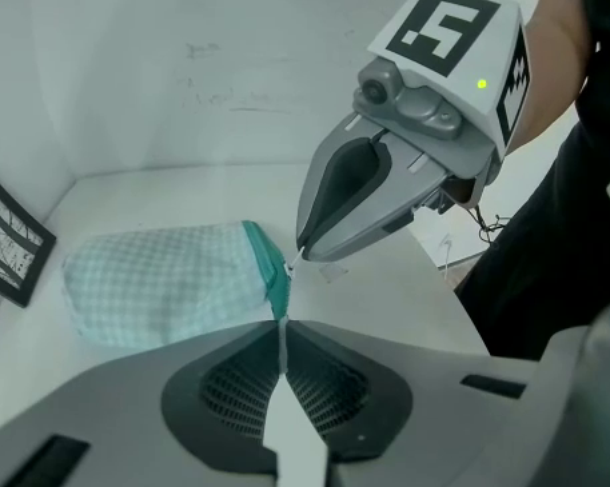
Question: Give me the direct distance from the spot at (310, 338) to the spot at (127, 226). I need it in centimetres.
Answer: Approximately 29.7 cm.

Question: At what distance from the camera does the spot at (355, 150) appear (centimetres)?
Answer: Around 13.6 cm.

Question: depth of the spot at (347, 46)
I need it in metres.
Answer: Its depth is about 0.243 m.

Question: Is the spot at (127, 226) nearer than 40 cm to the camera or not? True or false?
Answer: true

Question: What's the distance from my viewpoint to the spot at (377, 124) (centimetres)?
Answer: About 12.5 cm.

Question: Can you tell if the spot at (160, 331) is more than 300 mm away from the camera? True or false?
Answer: false

